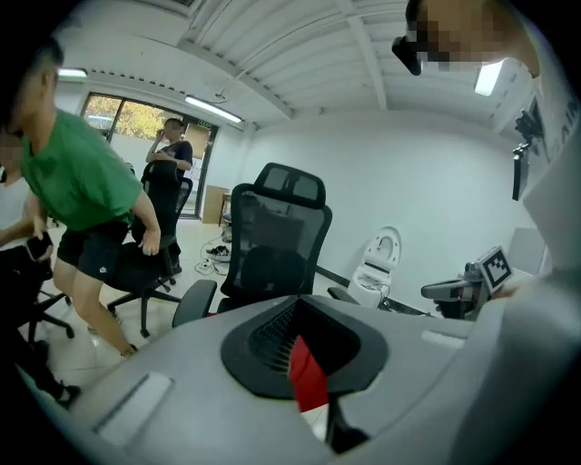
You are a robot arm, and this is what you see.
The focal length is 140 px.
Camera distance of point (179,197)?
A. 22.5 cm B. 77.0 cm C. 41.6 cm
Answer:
B. 77.0 cm
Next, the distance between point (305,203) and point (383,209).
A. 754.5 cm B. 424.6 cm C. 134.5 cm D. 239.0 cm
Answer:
C. 134.5 cm
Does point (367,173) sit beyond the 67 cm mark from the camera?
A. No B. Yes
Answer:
B. Yes
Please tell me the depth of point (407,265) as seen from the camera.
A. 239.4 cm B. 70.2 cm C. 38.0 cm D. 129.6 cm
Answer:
D. 129.6 cm
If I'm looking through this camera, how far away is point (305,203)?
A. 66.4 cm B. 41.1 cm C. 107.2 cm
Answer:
A. 66.4 cm
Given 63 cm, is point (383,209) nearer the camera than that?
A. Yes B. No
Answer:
B. No
